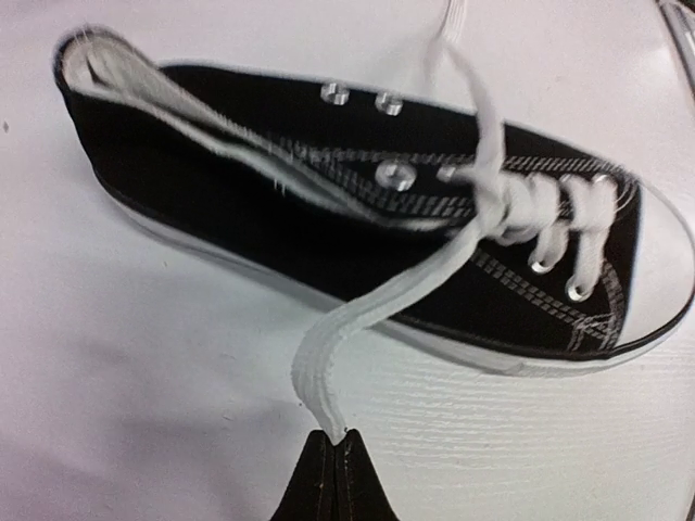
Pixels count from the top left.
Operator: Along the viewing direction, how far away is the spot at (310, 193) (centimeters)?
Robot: Close to 8.7 cm.
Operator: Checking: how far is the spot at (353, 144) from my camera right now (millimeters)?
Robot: That's 98 mm.
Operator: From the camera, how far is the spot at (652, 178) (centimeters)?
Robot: About 15.5 cm.
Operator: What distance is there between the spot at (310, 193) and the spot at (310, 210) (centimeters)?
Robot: ~0.5 cm
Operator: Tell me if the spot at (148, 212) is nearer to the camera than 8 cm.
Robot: Nope.
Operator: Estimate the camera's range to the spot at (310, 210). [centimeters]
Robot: 9.0 cm, roughly.
